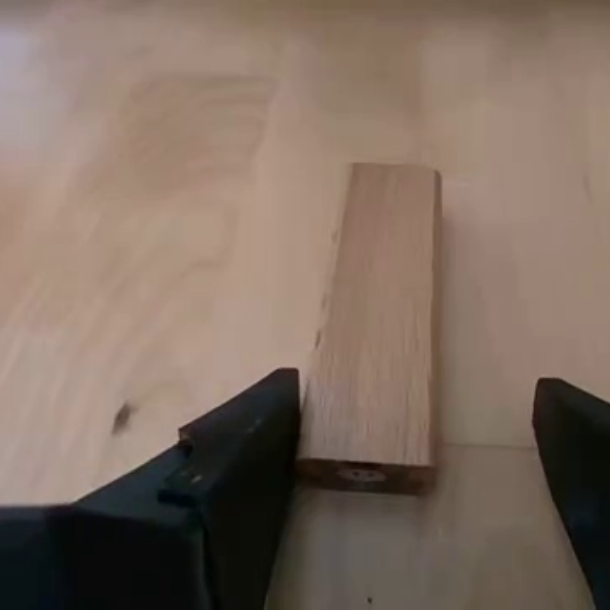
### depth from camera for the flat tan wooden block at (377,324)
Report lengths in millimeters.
105 mm

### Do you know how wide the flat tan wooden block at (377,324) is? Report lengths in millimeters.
21 mm

